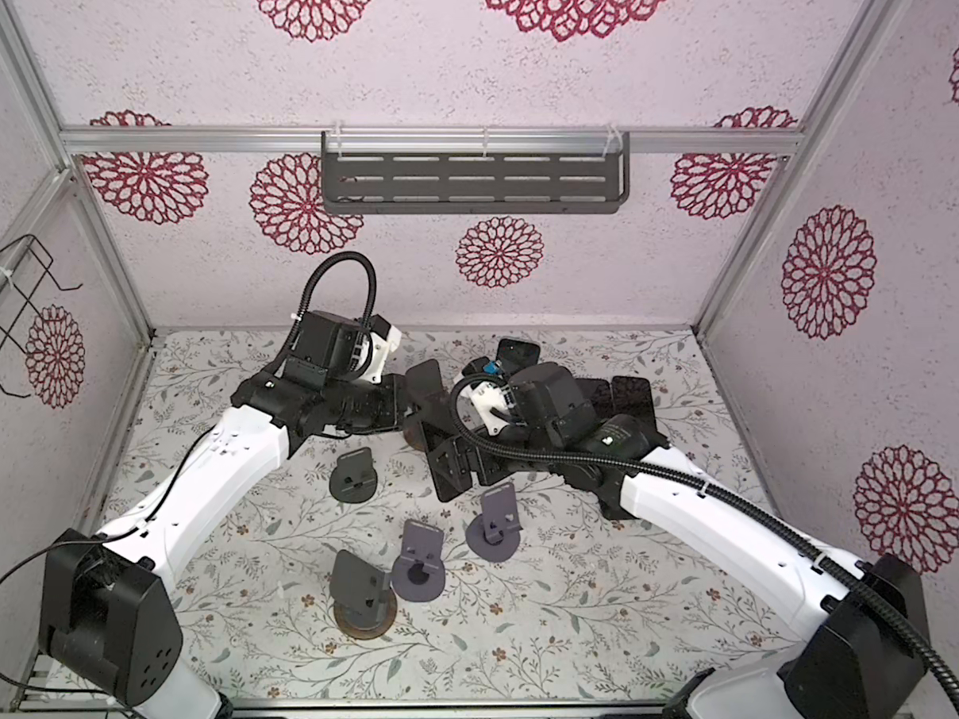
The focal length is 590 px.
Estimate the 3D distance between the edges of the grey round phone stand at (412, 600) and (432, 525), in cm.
14.4
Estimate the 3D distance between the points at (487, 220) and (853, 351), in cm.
61.7
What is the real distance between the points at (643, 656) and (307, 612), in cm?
48.3
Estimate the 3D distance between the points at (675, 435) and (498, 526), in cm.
41.4
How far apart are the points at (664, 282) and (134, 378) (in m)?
1.109
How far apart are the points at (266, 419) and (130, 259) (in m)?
0.761
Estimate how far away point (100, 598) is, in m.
0.478
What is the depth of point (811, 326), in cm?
97.8
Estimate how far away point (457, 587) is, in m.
0.895
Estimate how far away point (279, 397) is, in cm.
58.5
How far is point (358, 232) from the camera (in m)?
1.110
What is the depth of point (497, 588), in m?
0.895
